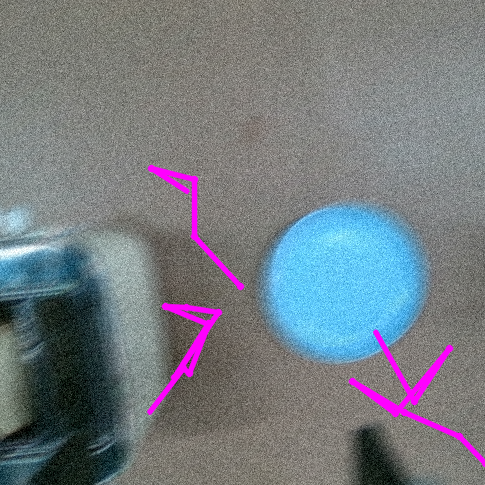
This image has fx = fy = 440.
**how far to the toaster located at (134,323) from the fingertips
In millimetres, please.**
315

